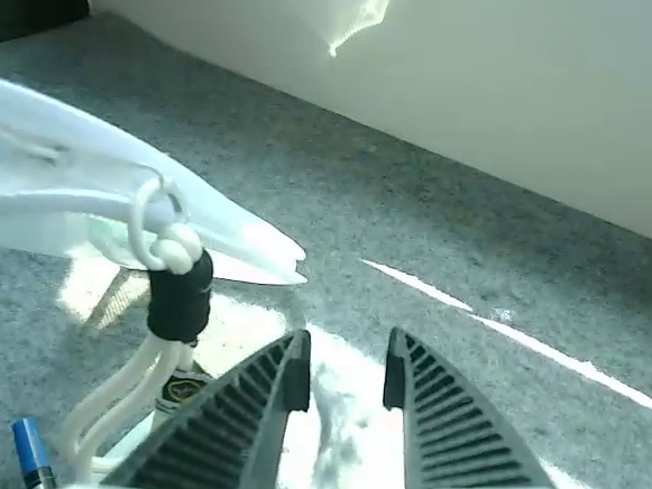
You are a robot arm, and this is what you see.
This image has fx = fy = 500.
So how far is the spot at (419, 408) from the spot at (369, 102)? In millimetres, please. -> 416 mm
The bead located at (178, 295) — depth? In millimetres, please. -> 132 mm
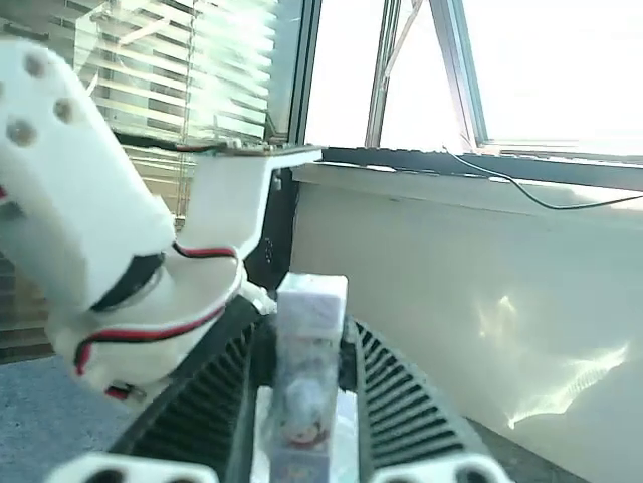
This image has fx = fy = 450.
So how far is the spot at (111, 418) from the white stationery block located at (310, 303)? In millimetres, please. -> 424 mm
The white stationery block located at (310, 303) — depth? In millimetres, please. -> 112 mm
